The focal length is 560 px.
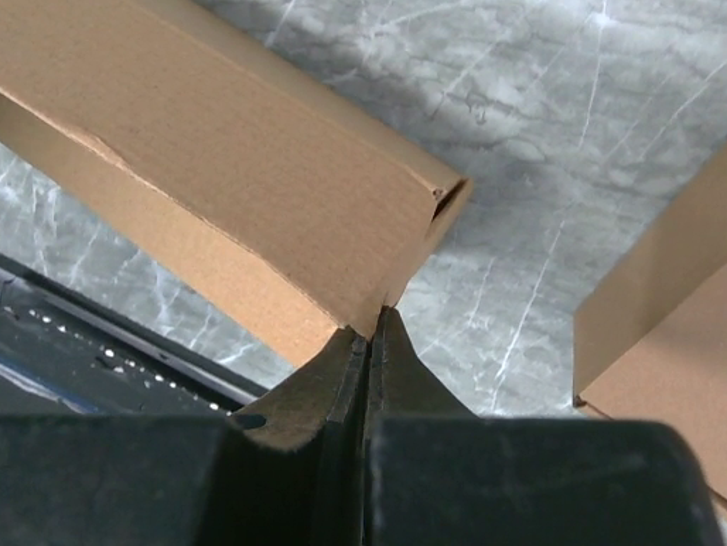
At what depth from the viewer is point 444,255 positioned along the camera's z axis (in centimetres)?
25.8

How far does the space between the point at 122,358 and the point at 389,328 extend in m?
0.30

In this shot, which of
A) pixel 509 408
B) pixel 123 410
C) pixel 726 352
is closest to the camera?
pixel 726 352

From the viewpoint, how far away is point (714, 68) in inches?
7.37

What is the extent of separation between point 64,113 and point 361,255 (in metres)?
0.07

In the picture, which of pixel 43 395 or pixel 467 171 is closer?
pixel 467 171

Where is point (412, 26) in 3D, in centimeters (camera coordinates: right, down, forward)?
(2.0, -9.9, 21.9)

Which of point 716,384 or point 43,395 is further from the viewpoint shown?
point 43,395

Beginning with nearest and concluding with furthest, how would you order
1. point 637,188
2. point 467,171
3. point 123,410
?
point 637,188
point 467,171
point 123,410

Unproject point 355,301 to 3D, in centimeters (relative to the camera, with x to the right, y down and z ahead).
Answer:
(-0.2, 0.6, 12.2)

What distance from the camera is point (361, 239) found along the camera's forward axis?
5.16 inches

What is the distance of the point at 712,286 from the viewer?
0.528 feet

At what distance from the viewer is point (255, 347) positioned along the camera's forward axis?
1.075 feet

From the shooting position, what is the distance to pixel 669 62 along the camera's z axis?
0.629 ft

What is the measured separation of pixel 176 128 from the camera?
0.434 ft

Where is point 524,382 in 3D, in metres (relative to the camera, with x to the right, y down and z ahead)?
(0.079, 0.054, 0.273)

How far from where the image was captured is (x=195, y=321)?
0.34 meters

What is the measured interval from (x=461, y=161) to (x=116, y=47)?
140 millimetres

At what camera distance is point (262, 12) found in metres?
0.24

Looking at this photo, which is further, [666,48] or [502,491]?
[666,48]

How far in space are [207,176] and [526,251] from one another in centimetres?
15.8

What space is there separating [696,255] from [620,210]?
0.166ft

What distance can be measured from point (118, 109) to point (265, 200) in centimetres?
4.1
